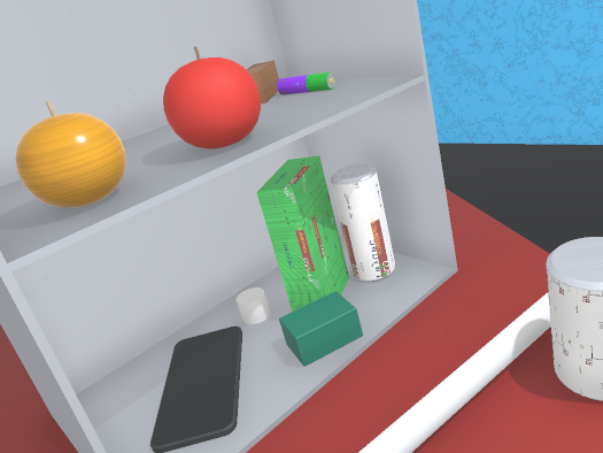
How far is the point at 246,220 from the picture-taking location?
0.691 meters

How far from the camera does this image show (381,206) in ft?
2.011

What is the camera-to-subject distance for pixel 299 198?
1.767ft

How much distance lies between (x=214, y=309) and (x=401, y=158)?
293mm

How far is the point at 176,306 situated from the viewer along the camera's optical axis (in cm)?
65.0

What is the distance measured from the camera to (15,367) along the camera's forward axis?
27.08 inches

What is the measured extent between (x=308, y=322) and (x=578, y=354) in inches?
9.67

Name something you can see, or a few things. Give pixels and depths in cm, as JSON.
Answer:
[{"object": "phone", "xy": [200, 391], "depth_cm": 53.1}, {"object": "box", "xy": [303, 231], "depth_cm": 54.5}, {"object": "can", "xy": [602, 317], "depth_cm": 37.5}, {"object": "block", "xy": [321, 328], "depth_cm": 52.9}]

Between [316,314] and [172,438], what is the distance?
0.170 m

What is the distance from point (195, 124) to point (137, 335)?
0.307 meters

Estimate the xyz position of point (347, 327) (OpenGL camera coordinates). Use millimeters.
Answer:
(46, -100, -542)

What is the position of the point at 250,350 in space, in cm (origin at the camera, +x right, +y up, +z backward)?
(-5.3, -13.1, -58.4)

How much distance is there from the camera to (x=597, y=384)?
1.320 feet

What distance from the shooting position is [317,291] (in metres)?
0.575

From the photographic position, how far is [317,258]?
57.2 centimetres
